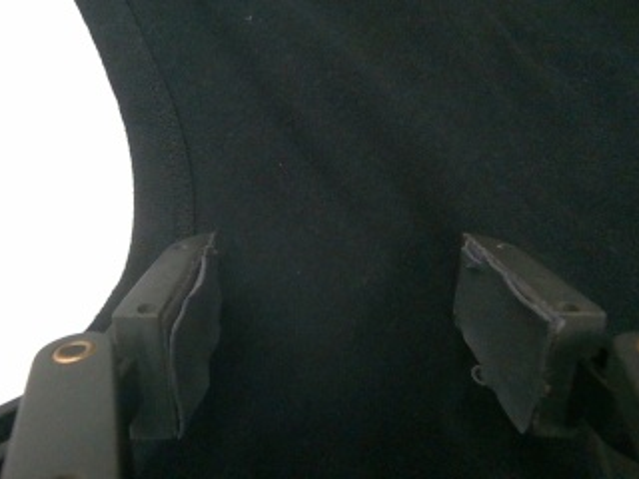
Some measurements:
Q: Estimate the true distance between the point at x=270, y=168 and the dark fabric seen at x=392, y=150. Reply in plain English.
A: Approximately 3.5 cm.
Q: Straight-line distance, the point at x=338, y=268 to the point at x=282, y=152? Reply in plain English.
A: 3.7 cm
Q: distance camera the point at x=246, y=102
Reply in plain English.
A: That's 12.9 cm.
